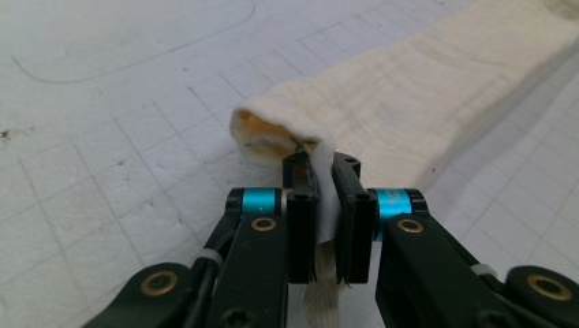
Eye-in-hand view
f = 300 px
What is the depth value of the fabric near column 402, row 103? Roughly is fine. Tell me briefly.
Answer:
About 0.16 m from the camera.
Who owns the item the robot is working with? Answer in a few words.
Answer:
Can't tell from the photo.
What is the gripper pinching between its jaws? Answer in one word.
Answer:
Fabric
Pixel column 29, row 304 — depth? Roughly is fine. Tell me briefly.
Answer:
Close to 0.10 m.
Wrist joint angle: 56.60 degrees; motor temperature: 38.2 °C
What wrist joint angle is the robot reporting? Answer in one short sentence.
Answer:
The wrist joint angle is 56.60 degrees.
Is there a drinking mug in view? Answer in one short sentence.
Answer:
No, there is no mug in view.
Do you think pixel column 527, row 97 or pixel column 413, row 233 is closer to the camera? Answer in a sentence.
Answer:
It's pixel column 413, row 233.
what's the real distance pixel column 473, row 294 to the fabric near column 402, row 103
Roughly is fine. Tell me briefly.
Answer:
Looks like 0.13 m.
